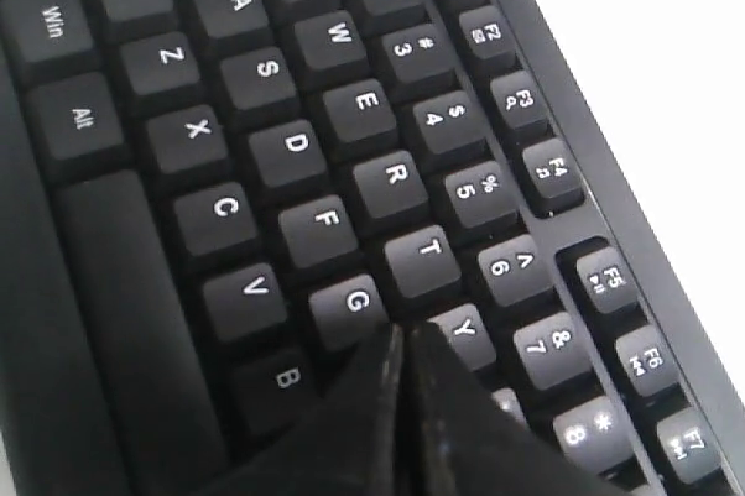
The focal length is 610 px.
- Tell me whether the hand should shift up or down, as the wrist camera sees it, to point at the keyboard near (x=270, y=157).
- up
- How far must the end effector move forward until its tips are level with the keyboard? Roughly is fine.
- 3 cm
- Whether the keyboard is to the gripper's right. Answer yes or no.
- no
